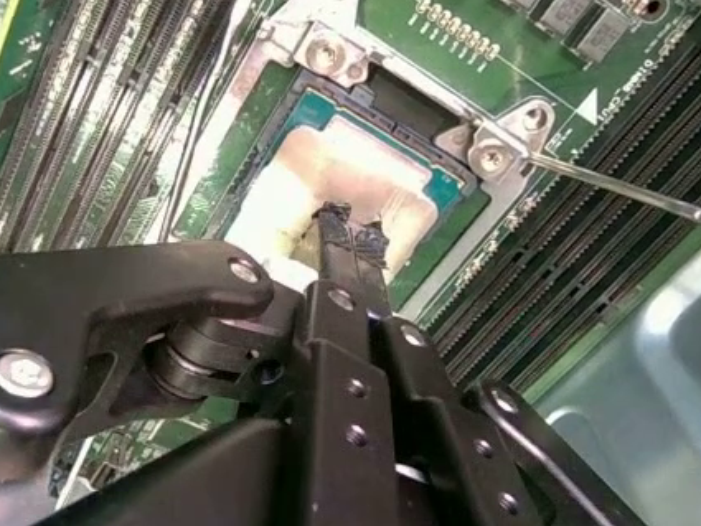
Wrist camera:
Operator: For this image, is the camera closer to the thin locking lever located at [685, 208] or not, when compared with the surface at [129, 51]?
(A) Yes (B) No
Robot: (A)
Operator: Depth reading at the surface at [98, 446]?
(A) 204 millimeters (B) 436 millimeters
Robot: (A)
Operator: So how far away from us is the surface at [319, 185] in this picture?
(A) 546 millimeters (B) 158 millimeters (C) 361 millimeters (D) 239 millimeters
Robot: (B)
Operator: How much distance separates the camera from the surface at [500, 211]?
(A) 270 millimeters (B) 172 millimeters (C) 423 millimeters
Robot: (B)
Operator: How far from the camera would you say the surface at [202, 4] is?
(A) 142 millimeters (B) 242 millimeters
Robot: (A)
